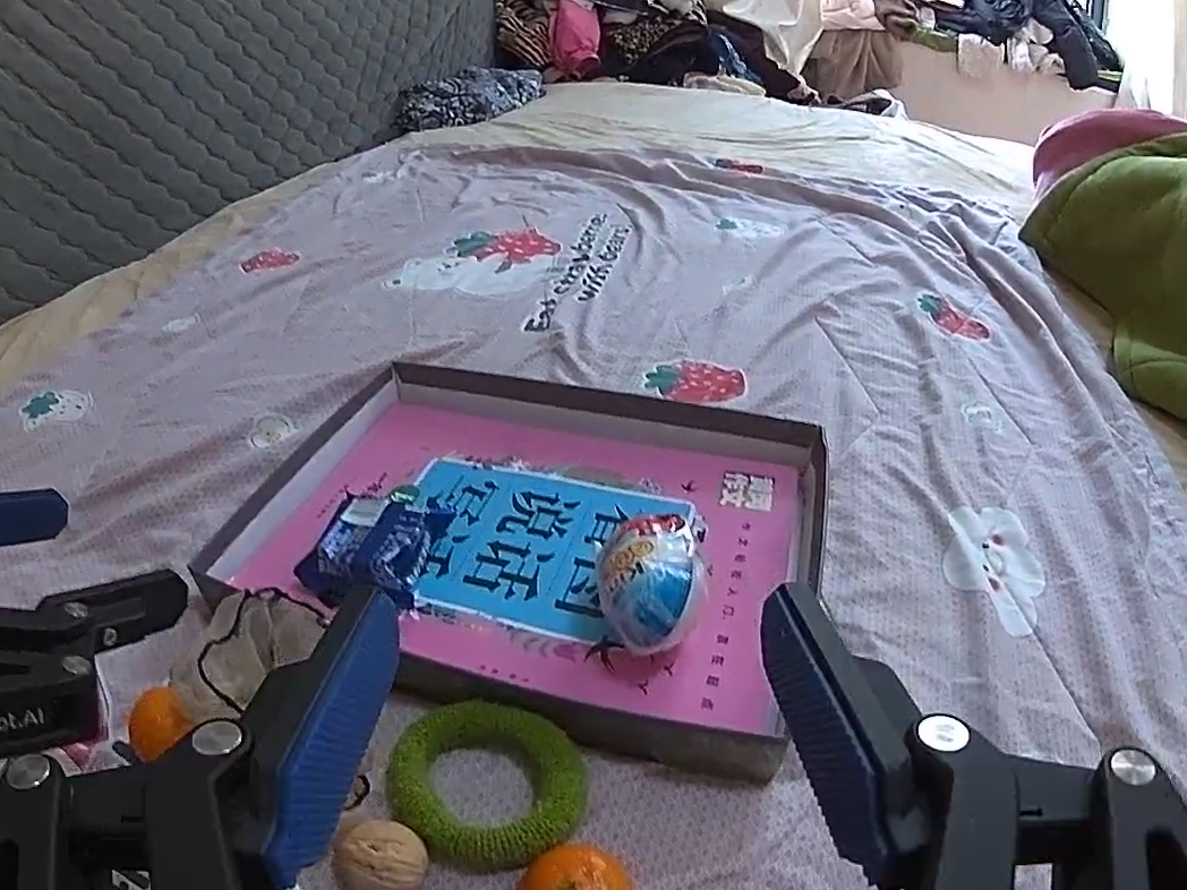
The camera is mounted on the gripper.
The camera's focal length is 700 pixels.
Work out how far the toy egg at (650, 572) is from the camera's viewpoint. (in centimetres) 28.8cm.
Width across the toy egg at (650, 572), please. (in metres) 0.048m.
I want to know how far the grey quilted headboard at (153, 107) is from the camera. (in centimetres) 78.7cm.
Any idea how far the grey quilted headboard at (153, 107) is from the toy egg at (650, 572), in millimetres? 964mm.
